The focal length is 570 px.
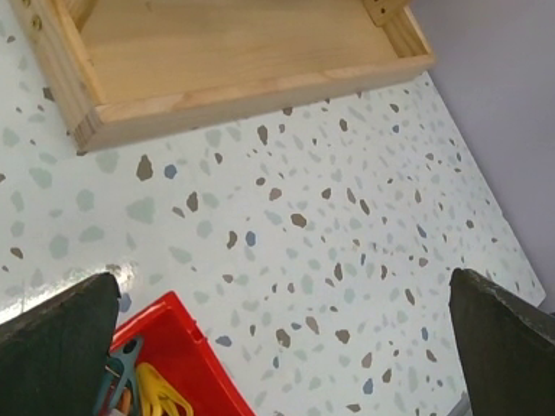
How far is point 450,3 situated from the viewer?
0.867 m

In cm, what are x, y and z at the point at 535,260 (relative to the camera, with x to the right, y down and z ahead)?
(41.6, 8.5, 88.4)

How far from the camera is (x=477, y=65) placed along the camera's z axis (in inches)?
34.01

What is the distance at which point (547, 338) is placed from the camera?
0.093 meters

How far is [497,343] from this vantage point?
0.358ft

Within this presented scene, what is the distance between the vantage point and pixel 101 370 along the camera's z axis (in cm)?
13.9

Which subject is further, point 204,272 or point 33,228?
point 204,272

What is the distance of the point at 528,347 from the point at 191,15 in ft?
1.927

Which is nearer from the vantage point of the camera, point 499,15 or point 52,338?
point 52,338

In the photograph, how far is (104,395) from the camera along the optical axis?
39.6 cm

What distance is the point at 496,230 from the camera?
0.860 metres

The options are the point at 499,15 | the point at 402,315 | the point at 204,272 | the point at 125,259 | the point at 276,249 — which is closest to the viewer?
the point at 125,259

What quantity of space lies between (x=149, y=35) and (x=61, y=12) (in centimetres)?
12.2

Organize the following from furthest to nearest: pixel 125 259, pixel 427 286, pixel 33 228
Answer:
pixel 427 286, pixel 125 259, pixel 33 228

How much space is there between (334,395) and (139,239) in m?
0.239

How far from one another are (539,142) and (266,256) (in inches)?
20.11

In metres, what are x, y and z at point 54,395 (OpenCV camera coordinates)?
(-0.043, 0.036, 0.113)

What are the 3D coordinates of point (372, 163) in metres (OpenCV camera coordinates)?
(0.124, -0.058, 0.726)

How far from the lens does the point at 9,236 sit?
42.1 centimetres

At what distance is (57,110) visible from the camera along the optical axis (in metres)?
0.482

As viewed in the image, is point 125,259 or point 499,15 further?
point 499,15

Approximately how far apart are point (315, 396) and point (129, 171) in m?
0.268

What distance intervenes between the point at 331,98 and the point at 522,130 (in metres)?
0.331
